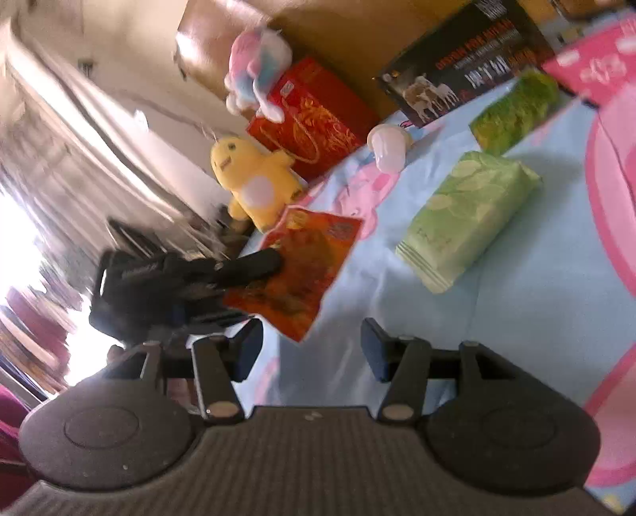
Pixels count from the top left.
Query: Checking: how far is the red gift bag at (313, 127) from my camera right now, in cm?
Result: 52.4
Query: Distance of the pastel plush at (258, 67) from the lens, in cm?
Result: 43.9
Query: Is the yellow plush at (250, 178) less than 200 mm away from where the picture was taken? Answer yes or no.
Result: No
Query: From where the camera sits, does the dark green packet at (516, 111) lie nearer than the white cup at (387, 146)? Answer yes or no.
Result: Yes
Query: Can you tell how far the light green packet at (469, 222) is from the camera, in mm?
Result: 127
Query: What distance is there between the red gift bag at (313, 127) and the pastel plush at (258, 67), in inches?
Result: 6.1
